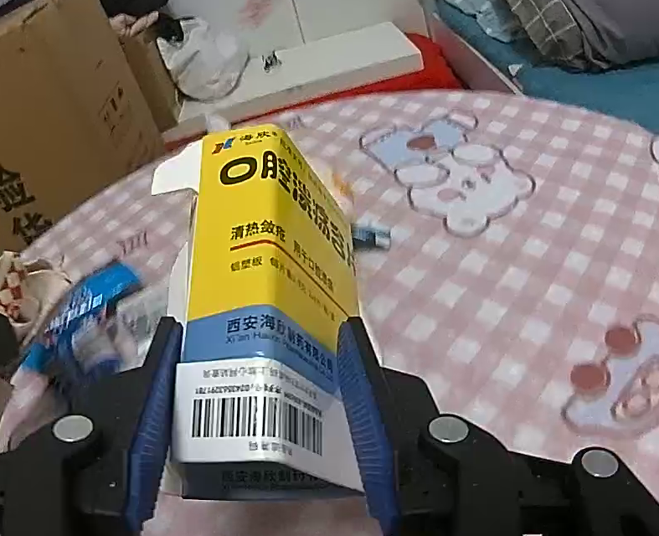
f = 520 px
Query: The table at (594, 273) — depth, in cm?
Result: 22.9 cm
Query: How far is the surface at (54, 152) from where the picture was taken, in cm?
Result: 79.0 cm
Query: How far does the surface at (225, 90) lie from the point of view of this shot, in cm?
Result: 123.5 cm
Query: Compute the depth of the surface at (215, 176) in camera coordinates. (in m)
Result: 0.126 m
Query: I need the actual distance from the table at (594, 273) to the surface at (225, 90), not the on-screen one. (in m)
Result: 1.171 m
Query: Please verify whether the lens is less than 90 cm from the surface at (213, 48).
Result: no
